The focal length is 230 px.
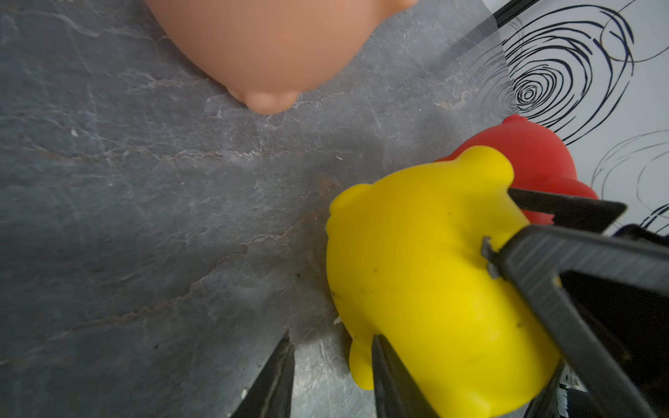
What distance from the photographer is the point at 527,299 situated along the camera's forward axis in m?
0.07

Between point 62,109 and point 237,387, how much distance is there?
5.15 inches

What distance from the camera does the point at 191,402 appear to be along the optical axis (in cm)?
9.9

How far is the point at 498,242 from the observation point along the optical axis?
84 millimetres

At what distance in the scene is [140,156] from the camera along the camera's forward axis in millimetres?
103

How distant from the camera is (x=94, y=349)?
0.278 feet

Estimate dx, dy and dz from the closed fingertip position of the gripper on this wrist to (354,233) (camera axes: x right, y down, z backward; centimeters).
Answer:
(1.0, -4.1, -0.9)

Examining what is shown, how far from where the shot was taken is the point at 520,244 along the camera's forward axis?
7.4cm

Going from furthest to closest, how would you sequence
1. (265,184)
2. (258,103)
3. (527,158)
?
1. (527,158)
2. (265,184)
3. (258,103)

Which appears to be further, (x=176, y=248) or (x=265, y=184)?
(x=265, y=184)

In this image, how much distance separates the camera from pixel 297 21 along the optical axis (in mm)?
76

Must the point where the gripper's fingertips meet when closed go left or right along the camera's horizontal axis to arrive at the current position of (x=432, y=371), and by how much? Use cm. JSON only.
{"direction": "right", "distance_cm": 3.7}

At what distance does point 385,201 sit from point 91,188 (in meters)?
0.12

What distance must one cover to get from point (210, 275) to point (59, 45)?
0.11 meters

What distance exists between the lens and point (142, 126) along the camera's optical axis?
105 millimetres

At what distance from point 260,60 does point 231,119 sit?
53 mm

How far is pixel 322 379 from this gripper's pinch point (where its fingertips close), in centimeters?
5.9

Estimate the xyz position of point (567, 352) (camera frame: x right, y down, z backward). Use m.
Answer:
(0.073, 0.041, -0.073)

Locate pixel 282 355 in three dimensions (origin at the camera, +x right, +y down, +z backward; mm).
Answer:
(-17, 46, -80)

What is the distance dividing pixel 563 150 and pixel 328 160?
0.20m

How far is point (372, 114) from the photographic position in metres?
0.21

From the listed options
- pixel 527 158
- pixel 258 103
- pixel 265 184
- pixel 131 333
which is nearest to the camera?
pixel 131 333

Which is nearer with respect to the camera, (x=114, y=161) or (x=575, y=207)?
(x=114, y=161)

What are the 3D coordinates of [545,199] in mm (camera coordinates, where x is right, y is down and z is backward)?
(116, -6, -128)

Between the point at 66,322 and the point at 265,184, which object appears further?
the point at 265,184

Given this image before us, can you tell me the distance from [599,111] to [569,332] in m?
0.71

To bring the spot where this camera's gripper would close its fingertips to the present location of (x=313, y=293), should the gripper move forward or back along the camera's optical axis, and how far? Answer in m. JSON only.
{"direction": "forward", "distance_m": 0.048}
